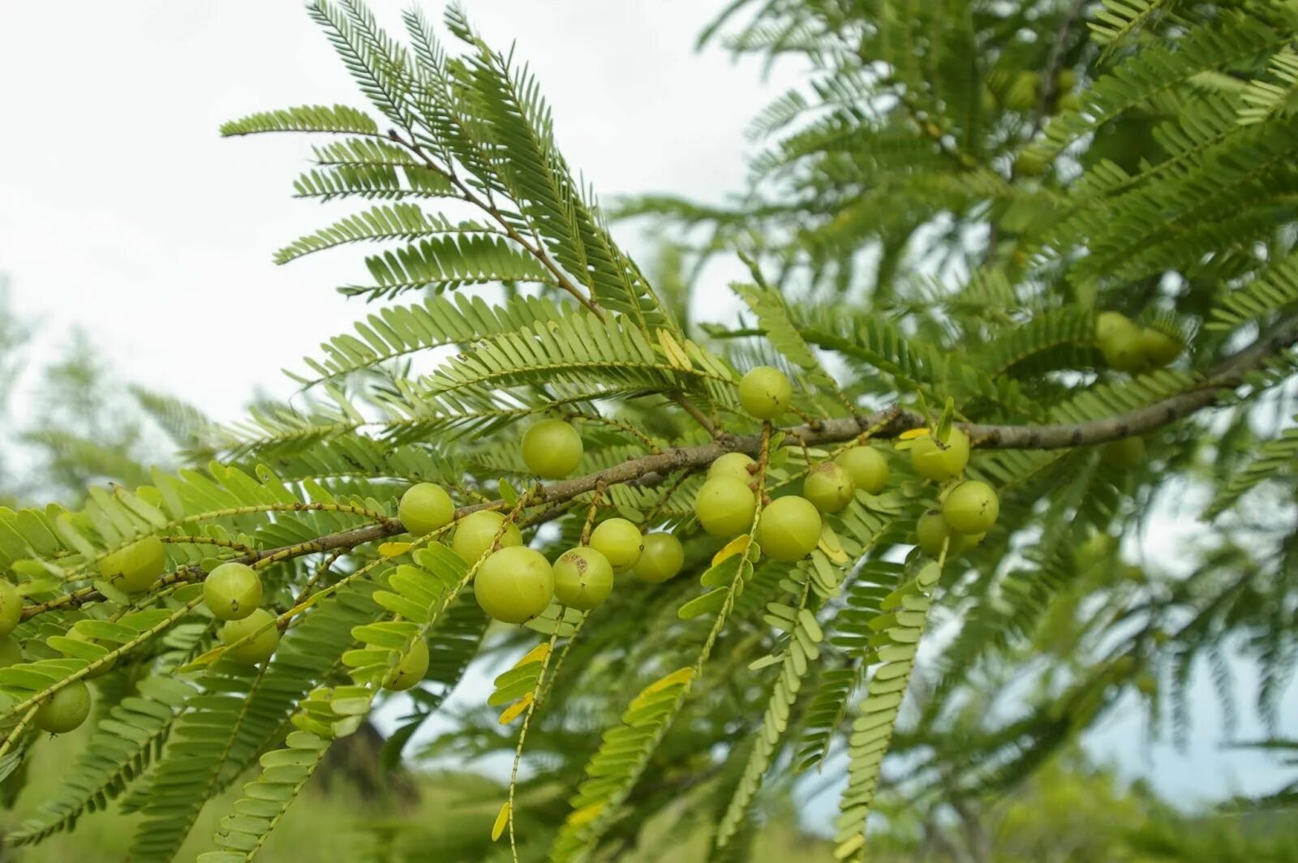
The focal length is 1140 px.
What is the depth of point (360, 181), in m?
0.469
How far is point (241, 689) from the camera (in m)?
0.420
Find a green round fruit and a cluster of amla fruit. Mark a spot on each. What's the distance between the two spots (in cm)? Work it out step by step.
Green round fruit: pixel (514, 584), depth ≈ 33.3 cm
Cluster of amla fruit: pixel (525, 568), depth ≈ 33.3 cm
Difference in the image plane ≈ 0.6 cm
Depth difference = 33.3 - 33.3 = 0.0 cm
Straight-line distance = √(difference in the image plane² + depth difference²) = √(0.6² + 0.0²) = 0.6 cm
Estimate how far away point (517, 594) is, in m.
0.333
